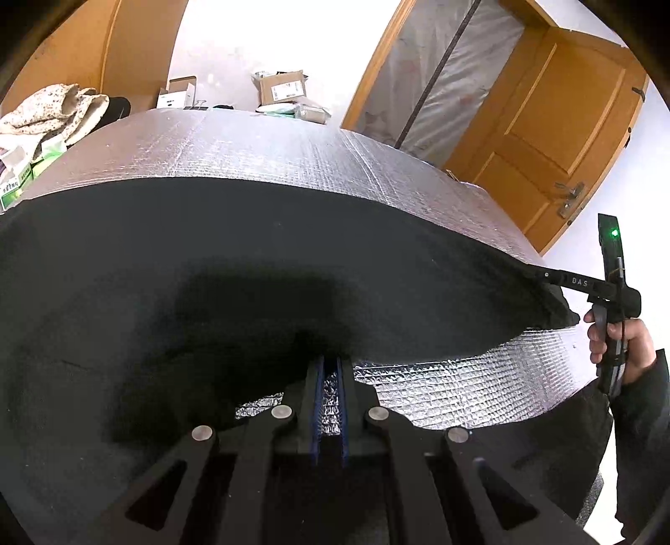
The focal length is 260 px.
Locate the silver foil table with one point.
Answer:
(293,155)

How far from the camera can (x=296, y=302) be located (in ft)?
0.442

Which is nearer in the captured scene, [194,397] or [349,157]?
[194,397]

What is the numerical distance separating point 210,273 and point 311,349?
6.6 cm

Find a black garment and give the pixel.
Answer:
(210, 252)

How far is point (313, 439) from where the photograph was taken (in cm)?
6.7

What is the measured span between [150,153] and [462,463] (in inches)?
13.21

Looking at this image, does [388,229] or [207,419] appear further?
[388,229]

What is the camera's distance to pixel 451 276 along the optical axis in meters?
0.216

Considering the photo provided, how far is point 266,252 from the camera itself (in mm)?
148

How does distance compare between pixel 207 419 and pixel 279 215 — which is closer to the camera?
pixel 207 419

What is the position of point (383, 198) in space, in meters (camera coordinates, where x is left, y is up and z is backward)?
(-0.057, 0.107, -0.272)

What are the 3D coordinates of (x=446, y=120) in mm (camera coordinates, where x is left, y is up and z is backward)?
(-747, 1141, -1284)

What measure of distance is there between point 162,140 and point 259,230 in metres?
0.222

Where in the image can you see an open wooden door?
(557,126)

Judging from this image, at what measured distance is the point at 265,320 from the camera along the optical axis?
12.1 centimetres

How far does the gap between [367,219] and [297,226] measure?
0.228 ft

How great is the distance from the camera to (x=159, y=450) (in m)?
0.069

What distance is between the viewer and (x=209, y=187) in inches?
6.69

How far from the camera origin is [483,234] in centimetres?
34.0
